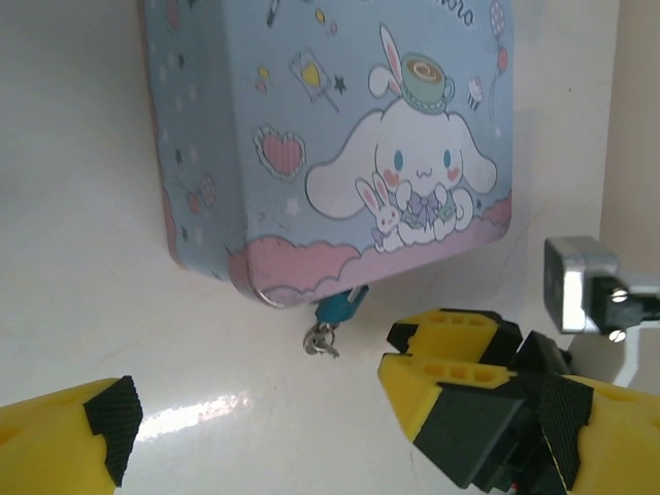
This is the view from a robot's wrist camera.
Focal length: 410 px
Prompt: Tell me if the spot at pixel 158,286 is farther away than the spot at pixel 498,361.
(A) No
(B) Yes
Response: A

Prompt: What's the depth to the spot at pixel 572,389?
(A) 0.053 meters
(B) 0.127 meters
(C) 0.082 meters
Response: C

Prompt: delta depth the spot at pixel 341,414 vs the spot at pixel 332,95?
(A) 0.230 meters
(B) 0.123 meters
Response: B

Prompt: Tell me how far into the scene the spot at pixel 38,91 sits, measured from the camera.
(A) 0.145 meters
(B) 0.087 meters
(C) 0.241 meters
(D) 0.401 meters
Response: A

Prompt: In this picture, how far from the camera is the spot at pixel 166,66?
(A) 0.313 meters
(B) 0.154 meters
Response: B

